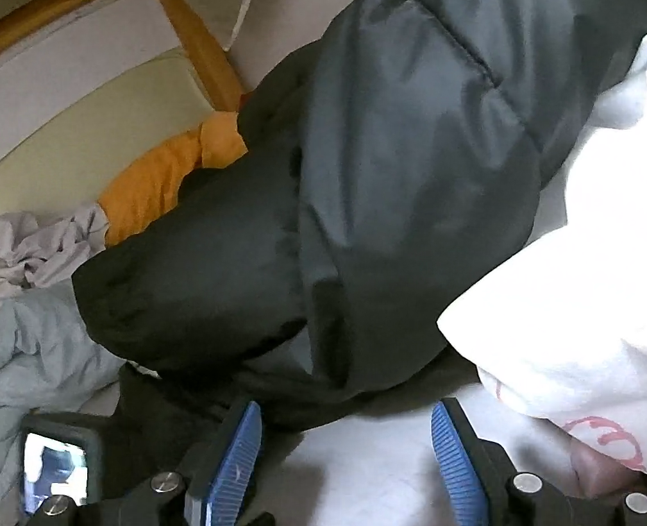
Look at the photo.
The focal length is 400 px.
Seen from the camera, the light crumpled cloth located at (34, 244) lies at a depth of 680 mm.
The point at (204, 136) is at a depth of 786 mm.
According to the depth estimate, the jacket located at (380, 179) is 139 mm from the camera.
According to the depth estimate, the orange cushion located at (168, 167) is 783 mm from the camera.
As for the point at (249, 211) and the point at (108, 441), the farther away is the point at (249, 211).
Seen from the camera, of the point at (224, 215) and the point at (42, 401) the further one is the point at (42, 401).
